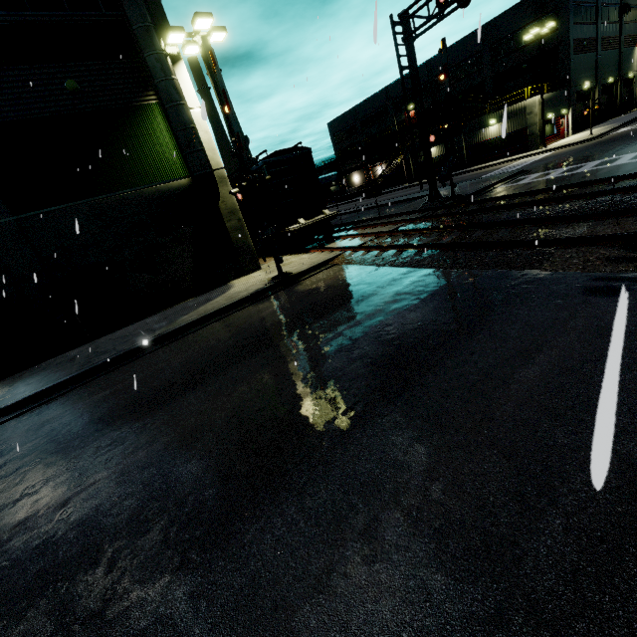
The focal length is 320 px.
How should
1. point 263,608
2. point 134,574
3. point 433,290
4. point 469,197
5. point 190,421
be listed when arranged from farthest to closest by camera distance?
1. point 469,197
2. point 433,290
3. point 190,421
4. point 134,574
5. point 263,608

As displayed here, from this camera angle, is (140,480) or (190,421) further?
(190,421)

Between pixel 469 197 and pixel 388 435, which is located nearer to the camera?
pixel 388 435

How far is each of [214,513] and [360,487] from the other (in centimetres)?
168

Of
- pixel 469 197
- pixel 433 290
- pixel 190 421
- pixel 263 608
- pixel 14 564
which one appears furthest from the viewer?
pixel 469 197

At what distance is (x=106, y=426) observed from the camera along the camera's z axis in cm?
627

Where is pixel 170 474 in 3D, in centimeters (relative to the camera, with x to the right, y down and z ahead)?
(-204, 215, 439)

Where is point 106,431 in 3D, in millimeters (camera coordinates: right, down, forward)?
(-4031, 2153, 6070)

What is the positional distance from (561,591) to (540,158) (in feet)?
110

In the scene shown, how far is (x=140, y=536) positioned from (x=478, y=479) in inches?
144

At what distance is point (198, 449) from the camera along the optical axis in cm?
471

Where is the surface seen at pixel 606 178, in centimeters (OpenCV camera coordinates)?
(999, -485, 1104)

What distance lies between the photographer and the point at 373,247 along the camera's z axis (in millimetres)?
12406

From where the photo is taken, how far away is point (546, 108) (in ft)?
108

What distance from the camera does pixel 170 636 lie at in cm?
258

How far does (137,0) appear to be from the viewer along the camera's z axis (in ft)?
36.4

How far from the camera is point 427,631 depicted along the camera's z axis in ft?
7.02

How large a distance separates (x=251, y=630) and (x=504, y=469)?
2.54 metres

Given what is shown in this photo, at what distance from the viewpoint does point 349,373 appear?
5.34 m

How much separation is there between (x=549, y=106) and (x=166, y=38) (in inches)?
1508

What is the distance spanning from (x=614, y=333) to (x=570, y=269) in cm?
762

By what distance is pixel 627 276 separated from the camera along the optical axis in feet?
18.1

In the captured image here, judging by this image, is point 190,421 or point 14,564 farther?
point 190,421
